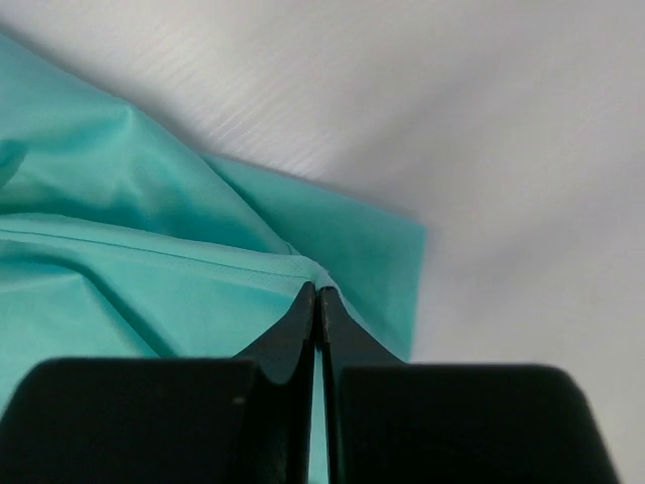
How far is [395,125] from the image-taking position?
0.196 metres

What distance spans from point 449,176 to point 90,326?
202 millimetres

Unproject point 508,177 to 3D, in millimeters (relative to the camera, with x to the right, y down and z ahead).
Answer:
(93, -32, 197)

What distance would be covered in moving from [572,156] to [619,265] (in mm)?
63

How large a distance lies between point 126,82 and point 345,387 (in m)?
0.218

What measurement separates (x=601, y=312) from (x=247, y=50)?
0.229 meters

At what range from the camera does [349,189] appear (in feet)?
0.672

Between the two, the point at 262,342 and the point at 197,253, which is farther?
the point at 197,253

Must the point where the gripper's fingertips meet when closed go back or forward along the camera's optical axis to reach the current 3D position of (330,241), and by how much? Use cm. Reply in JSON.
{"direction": "forward", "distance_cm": 5.7}

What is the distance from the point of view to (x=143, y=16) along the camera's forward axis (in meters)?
0.193

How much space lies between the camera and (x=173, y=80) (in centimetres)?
19.9

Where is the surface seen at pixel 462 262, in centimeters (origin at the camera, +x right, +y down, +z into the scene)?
(7.3, 1.1, 20.9)

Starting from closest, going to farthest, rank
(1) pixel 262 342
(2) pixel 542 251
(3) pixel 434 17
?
(1) pixel 262 342, (3) pixel 434 17, (2) pixel 542 251

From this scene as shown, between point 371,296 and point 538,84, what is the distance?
0.132 meters

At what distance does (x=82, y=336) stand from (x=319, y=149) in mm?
160

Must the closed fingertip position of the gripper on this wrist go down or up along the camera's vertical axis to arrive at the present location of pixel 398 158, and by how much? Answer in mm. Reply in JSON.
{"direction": "up", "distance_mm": 60}

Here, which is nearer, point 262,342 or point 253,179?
point 262,342

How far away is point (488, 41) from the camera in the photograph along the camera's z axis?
18.3cm

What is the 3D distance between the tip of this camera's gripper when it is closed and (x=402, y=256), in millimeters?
75

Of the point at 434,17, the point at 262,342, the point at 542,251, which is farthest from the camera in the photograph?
the point at 542,251

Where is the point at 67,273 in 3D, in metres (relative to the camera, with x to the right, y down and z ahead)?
(-0.132, 0.017, 0.201)

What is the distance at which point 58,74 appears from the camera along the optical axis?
0.196 metres

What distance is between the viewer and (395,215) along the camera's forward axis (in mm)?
205

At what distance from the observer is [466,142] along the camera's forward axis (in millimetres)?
195

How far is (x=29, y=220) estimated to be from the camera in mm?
195

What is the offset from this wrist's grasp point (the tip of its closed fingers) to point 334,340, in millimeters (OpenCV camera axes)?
(5, 4, -61)

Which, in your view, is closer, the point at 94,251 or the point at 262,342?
the point at 262,342
